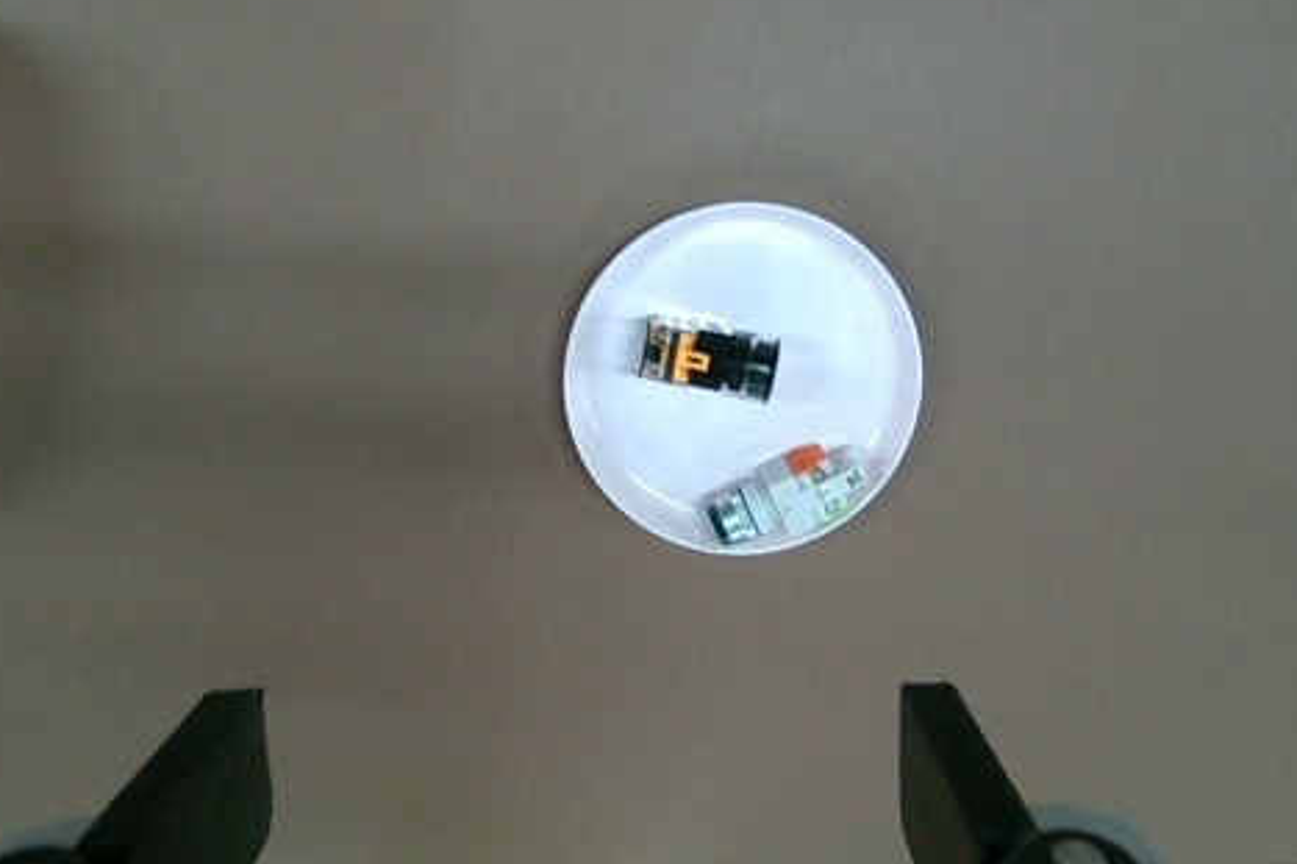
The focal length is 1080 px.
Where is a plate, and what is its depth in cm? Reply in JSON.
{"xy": [773, 270], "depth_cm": 55.6}
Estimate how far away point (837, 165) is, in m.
0.55
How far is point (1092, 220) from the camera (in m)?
0.56
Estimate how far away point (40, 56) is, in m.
0.53
